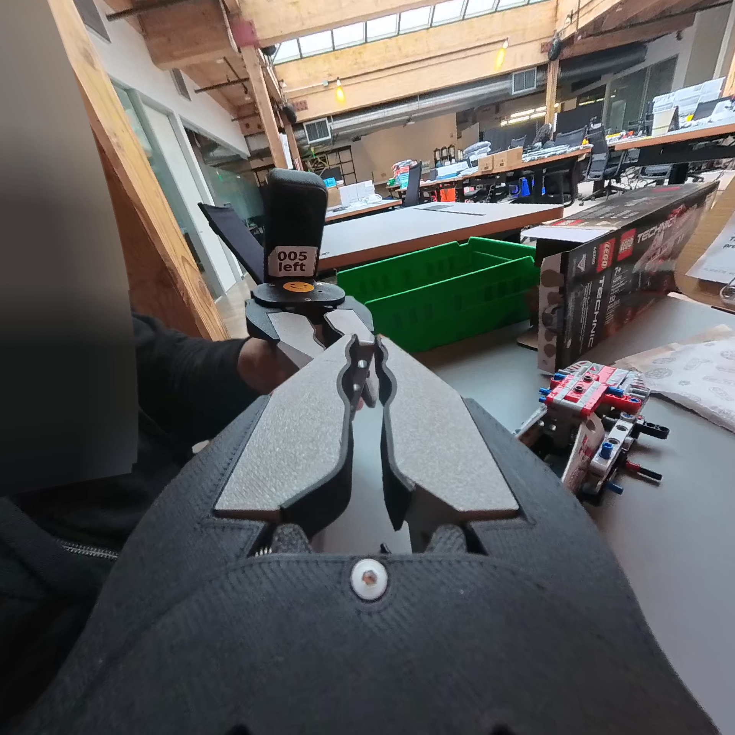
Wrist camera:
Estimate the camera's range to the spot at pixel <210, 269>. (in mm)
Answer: 4353 mm
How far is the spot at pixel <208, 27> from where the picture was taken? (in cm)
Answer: 383.5 cm
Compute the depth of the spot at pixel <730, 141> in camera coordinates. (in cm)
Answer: 153.0 cm
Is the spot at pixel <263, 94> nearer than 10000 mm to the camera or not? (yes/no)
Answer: Yes
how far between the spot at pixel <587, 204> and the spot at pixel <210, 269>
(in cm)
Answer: 535.9 cm
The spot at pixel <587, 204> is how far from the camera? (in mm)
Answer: 4299 mm
